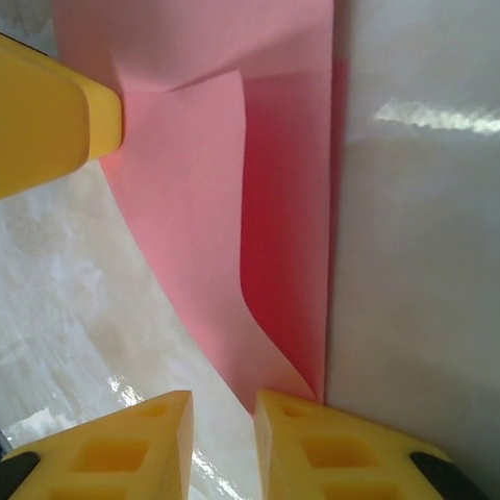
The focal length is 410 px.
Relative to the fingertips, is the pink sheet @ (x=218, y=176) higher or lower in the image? higher
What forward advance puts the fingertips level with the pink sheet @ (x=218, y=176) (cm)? 1.5
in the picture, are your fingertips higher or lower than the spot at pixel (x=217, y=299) lower
